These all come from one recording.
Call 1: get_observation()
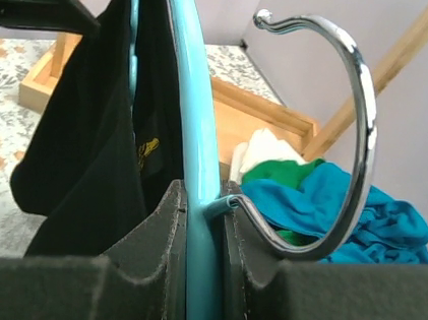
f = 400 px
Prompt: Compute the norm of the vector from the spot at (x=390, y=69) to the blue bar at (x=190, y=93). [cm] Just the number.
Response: 58.9

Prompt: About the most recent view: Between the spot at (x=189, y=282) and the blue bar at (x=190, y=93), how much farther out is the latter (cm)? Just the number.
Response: 2.7

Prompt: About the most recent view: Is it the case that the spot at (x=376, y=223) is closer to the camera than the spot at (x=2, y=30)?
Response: yep

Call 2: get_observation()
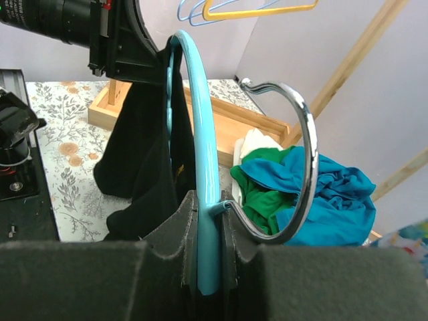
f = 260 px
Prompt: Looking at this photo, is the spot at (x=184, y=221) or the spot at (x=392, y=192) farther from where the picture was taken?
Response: spot at (x=392, y=192)

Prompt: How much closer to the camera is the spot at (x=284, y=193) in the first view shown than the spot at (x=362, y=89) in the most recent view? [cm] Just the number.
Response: 17.2

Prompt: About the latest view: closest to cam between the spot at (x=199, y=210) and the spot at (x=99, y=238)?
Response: spot at (x=199, y=210)

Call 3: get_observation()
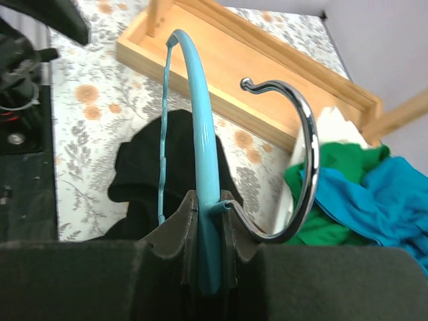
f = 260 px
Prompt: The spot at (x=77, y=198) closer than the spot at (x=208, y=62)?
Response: yep

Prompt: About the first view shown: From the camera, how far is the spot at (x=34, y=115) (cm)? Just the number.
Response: 67.3

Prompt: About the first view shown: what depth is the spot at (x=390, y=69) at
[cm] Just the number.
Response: 63.6

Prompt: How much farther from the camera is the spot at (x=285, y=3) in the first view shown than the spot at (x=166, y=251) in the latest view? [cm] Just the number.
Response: 90.8

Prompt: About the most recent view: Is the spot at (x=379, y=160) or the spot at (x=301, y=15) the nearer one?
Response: spot at (x=379, y=160)

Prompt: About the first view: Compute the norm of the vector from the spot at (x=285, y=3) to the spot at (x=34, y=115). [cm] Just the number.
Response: 65.4

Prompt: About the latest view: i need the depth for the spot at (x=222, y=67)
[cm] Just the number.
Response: 58.2

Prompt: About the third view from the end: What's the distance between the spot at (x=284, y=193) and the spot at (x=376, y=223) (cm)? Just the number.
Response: 13.6

